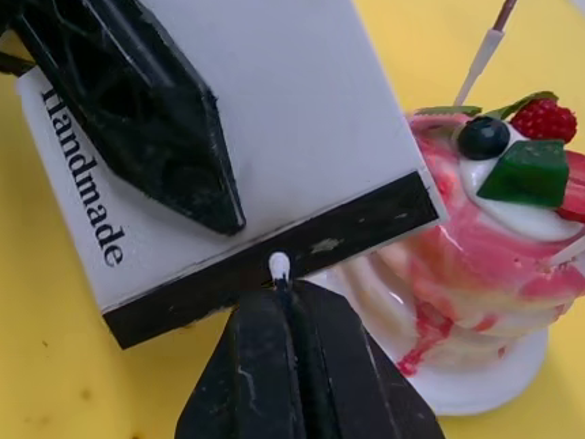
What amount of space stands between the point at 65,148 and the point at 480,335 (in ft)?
0.48

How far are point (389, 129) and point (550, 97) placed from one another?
103 millimetres

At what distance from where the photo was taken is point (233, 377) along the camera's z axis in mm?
67

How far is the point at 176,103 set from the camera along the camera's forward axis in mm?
110

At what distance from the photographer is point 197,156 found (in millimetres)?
113

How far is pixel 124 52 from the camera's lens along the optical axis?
0.11 m

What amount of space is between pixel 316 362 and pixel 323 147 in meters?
0.06

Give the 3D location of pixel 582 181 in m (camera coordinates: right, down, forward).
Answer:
(0.093, -0.012, 0.181)

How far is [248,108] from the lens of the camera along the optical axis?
0.388 feet

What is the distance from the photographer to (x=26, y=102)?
0.12 m

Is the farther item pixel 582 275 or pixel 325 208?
pixel 582 275

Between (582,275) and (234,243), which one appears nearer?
(234,243)

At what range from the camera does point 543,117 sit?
0.605 ft

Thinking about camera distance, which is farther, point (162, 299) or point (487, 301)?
point (487, 301)

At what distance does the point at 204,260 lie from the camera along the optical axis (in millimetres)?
121

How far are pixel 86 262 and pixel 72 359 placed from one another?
70 millimetres

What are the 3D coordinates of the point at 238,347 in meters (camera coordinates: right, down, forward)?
(-0.007, 0.017, 0.071)

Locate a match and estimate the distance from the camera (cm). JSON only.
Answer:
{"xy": [279, 269], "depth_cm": 10.3}
